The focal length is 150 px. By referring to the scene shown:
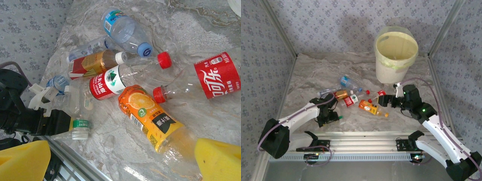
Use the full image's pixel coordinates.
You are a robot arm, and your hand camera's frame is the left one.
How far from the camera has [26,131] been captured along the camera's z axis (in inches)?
12.23

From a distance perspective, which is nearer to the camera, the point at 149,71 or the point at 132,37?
the point at 149,71

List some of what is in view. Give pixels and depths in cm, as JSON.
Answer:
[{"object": "orange juice bottle", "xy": [150, 121], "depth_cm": 24.1}]

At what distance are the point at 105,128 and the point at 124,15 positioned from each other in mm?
288

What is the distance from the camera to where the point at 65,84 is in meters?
0.468

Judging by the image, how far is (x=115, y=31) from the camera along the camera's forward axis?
0.362 meters

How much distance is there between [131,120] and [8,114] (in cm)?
23.8

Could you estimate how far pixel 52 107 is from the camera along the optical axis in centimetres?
55.0

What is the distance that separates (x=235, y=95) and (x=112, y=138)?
0.256 meters

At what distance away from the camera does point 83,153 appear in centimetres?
39.1

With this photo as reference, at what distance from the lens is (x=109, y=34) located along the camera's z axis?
0.392 meters

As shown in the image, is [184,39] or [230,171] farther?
[184,39]

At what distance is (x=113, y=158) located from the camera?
0.331 metres

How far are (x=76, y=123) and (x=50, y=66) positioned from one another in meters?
0.411

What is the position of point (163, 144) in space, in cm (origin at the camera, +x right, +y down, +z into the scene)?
(6.4, 8.0, 21.9)

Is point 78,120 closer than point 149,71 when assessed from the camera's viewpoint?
No

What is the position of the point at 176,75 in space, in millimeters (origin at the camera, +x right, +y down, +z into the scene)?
(115, -31, 302)

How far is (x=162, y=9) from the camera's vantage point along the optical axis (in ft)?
1.234
